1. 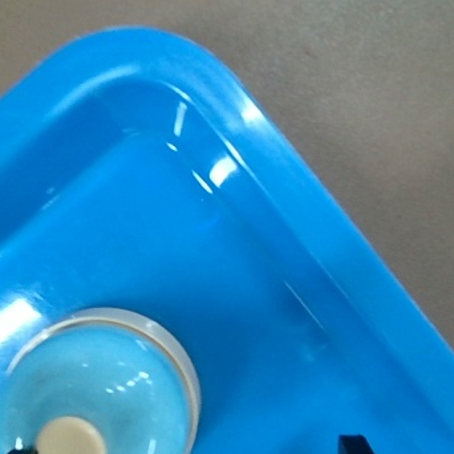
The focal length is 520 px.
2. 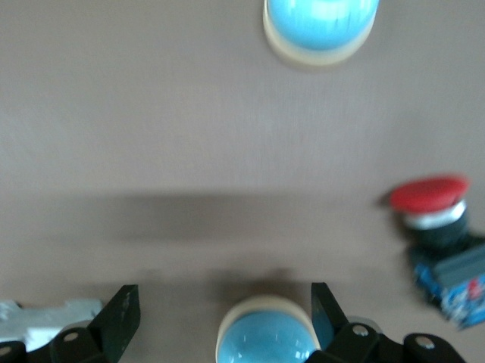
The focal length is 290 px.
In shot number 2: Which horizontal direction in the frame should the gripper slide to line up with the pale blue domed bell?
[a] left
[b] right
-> [b] right
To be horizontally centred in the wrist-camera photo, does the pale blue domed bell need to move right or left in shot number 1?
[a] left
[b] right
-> [b] right
